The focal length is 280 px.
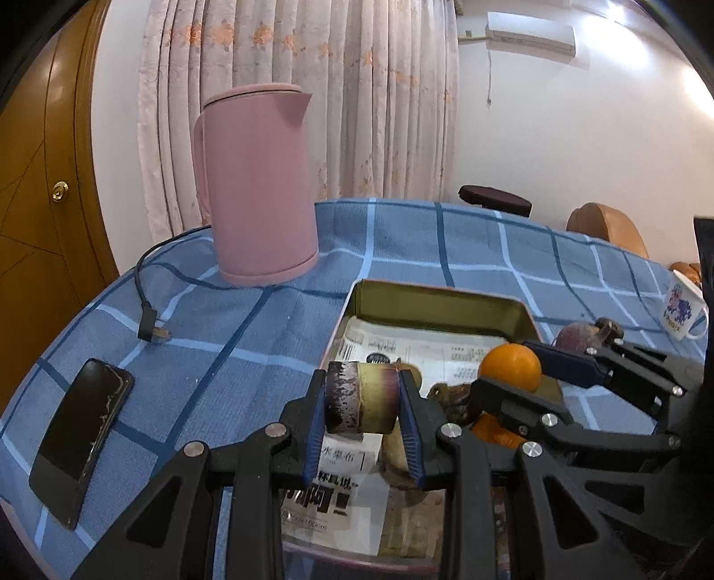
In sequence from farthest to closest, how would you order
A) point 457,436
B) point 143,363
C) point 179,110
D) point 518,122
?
point 518,122 > point 179,110 > point 143,363 > point 457,436

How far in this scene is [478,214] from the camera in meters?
0.389

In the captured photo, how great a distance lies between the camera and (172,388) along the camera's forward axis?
0.567ft

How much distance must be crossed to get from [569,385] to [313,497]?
221 mm

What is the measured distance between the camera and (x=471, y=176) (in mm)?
2243

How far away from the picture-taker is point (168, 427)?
0.144 m

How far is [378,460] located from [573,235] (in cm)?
50.3

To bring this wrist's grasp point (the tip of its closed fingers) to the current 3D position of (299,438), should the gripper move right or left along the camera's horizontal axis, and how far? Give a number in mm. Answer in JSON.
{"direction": "left", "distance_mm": 18}

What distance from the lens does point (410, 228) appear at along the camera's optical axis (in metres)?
0.385

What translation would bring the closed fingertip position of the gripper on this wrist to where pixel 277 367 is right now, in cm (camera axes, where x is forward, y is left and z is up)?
(7.1, 6.3, -1.1)

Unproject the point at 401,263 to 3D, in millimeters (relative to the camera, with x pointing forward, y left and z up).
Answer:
(359, -56, 58)

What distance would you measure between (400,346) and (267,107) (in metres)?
0.260

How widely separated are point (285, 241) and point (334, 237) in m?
0.116

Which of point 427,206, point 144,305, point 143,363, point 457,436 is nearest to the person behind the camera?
point 457,436

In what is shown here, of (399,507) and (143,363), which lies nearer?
(399,507)

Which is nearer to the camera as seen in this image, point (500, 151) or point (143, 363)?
point (143, 363)

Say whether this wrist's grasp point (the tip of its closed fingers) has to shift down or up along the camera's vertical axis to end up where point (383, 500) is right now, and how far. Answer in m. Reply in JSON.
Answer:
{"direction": "down", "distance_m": 0.071}

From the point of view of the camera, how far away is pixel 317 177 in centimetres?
112.7

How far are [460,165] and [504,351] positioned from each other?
8.765 feet

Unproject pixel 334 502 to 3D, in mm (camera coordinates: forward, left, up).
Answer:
(119, 14, -104)

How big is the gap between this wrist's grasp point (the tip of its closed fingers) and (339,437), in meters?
0.051

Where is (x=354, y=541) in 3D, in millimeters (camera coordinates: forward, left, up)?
(102, 3, -118)

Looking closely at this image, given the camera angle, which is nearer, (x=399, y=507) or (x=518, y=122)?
(x=399, y=507)

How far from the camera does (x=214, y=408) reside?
164mm

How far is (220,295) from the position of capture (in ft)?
0.927

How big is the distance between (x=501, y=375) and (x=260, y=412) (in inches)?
5.87

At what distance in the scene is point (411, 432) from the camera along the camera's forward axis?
8.2 centimetres
